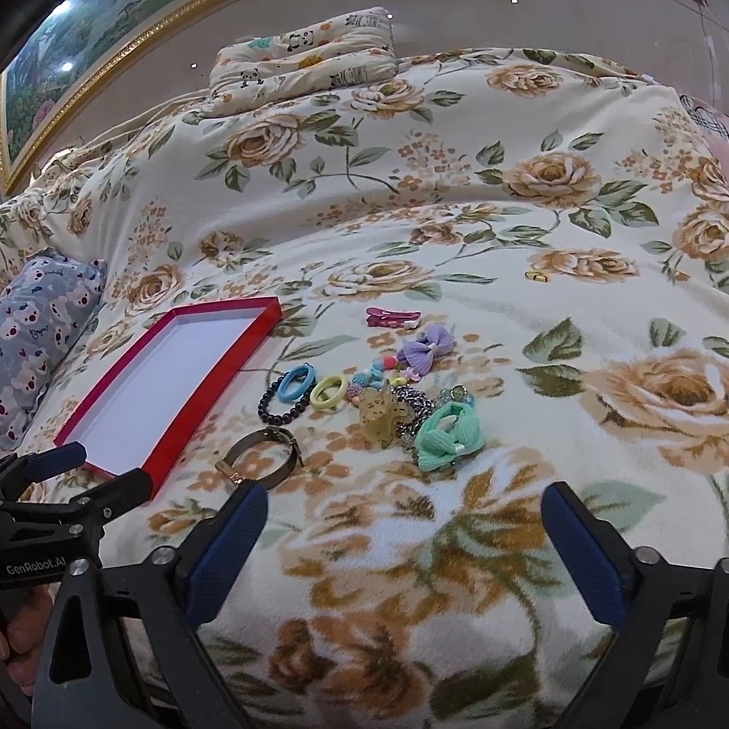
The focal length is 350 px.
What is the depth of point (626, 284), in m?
0.338
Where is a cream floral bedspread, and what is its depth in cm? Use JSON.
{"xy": [642, 370], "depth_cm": 23.5}
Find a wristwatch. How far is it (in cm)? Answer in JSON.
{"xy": [272, 434], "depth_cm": 24.4}
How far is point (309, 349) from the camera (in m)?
0.345
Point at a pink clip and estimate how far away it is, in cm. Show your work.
Position in the image: (378, 317)
Edges: (367, 316), (419, 320)
Size in pixels = √((419 − 367)² + (320 − 316)²) = 52 px
Physical size ≈ 5.5 cm
Depth = focal length × physical size ÷ size in pixels = 350 × 5.5 ÷ 52 = 37.0 cm
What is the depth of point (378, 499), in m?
0.183
